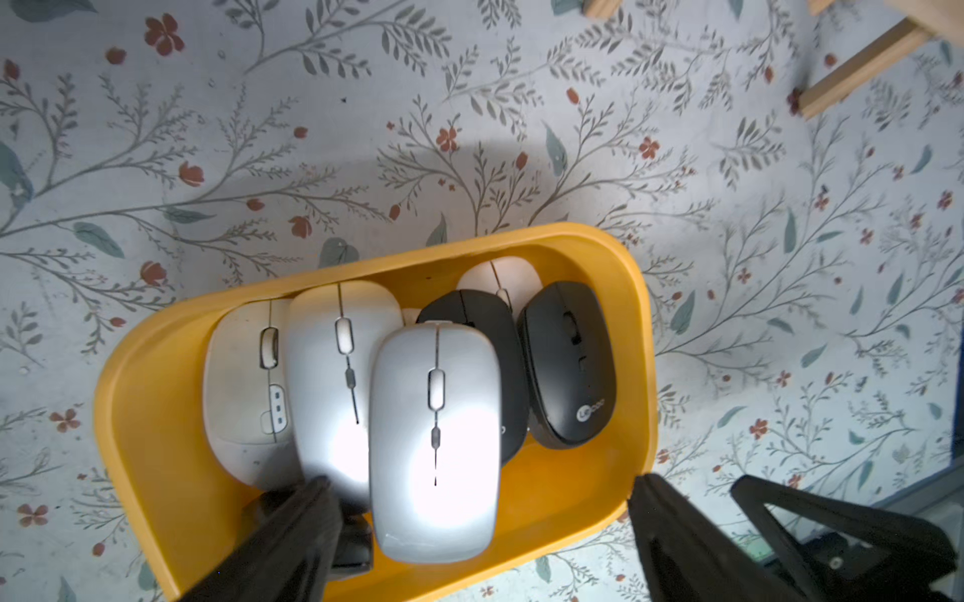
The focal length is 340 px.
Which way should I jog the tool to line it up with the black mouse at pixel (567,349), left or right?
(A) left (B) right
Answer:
B
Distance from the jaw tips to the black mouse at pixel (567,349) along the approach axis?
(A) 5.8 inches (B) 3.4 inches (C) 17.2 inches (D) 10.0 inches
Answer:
B
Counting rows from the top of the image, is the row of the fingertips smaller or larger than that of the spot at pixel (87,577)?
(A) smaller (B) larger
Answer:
A
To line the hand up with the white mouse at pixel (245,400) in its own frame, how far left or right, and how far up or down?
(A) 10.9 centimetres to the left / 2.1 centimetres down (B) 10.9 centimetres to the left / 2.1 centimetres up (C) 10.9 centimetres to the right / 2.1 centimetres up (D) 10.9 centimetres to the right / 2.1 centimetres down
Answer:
A
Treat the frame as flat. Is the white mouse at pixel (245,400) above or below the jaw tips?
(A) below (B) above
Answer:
B
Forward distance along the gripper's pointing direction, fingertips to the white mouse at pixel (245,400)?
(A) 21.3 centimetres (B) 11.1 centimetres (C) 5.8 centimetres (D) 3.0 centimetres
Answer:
C
